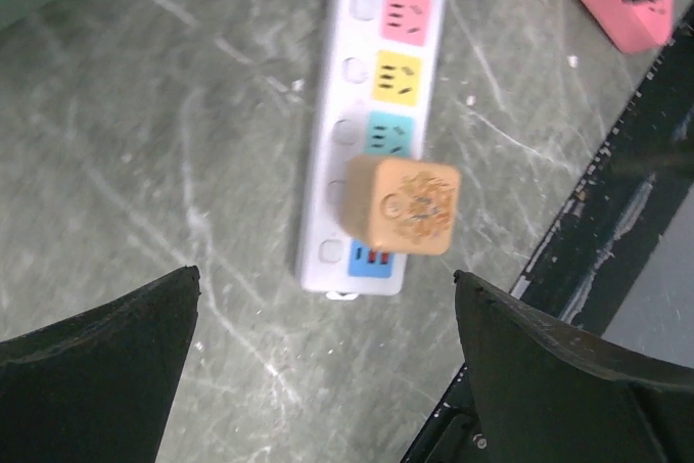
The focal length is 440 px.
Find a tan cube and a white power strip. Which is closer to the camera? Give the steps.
Tan cube: pixel (400, 202), depth ~ 25.8 cm
White power strip: pixel (384, 16), depth ~ 30.0 cm
Compare the depths: 25.8 < 30.0
Answer: tan cube
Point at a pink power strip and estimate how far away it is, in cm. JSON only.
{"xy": [635, 21], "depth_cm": 35.5}
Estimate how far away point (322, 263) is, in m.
0.314
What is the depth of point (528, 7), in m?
0.362
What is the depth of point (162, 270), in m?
0.314
